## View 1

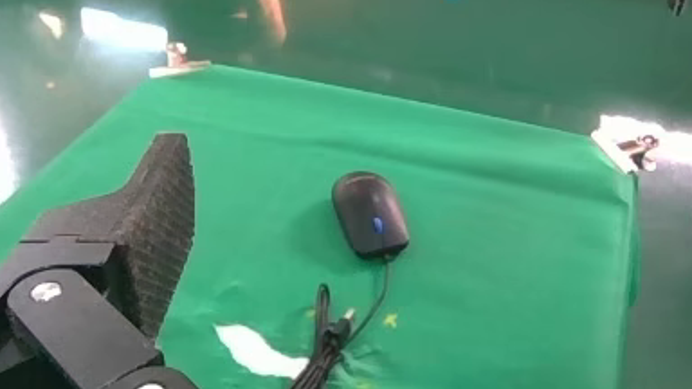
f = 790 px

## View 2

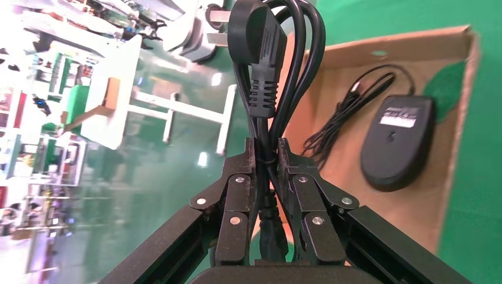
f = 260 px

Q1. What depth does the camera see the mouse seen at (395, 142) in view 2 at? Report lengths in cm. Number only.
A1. 26.1

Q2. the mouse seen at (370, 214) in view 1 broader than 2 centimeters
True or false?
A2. True.

